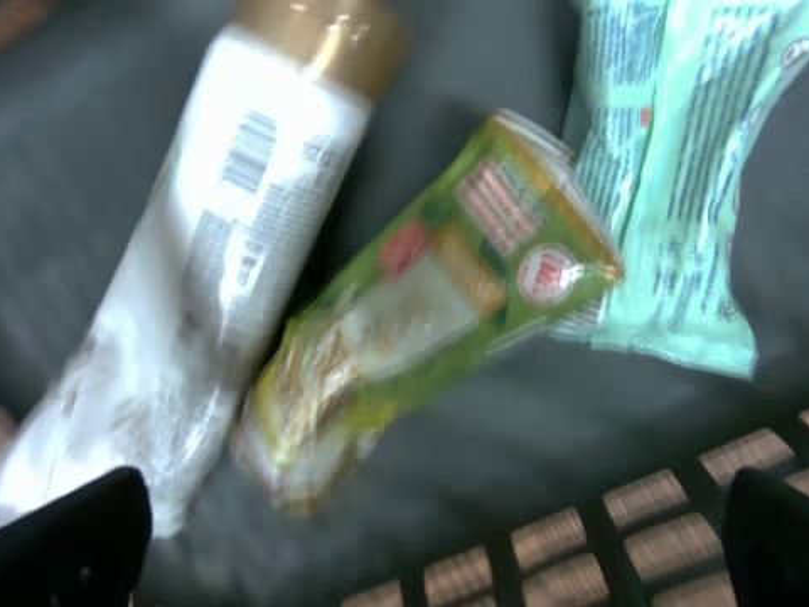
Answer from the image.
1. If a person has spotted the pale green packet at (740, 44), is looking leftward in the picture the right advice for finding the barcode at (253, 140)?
Yes.
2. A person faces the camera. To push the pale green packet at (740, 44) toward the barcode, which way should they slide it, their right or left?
Right.
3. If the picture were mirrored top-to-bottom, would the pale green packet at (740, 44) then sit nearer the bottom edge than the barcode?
Yes.
